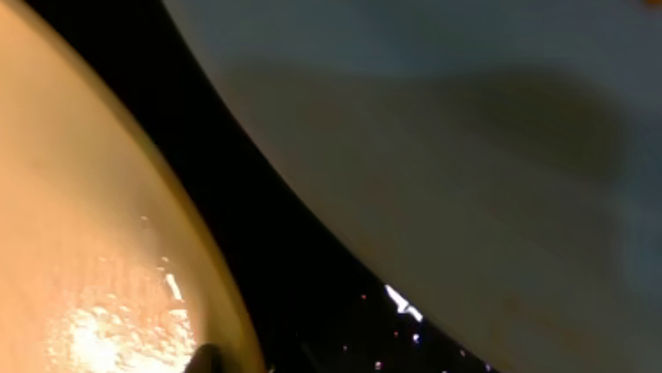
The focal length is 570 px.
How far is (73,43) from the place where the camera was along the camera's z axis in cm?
7.8

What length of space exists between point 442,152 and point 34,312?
2.90 inches

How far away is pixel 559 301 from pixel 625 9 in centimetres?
3.2

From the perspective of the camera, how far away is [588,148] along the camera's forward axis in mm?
70

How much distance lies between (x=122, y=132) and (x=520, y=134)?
5.4 cm

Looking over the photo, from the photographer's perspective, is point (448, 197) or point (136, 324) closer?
point (448, 197)

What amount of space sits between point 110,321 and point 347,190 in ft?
0.180

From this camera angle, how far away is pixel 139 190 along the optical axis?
0.085 metres

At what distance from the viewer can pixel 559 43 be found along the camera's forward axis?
65 millimetres

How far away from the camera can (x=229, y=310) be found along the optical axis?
3.55 inches

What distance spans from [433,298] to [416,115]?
2.0 centimetres

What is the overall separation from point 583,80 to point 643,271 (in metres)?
0.024

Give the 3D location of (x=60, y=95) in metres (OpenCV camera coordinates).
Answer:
(-0.040, -0.014, 0.080)

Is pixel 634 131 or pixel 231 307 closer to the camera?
pixel 634 131

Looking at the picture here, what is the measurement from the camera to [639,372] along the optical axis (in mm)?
70

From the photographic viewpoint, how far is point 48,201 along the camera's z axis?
3.37 inches

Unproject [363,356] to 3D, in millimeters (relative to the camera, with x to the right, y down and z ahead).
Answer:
(5, 30, 102)

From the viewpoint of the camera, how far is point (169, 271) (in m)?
0.090

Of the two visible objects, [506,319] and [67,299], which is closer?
[506,319]

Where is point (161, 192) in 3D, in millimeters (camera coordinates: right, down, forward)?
(-26, 1, 86)

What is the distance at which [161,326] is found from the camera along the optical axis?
0.093 meters
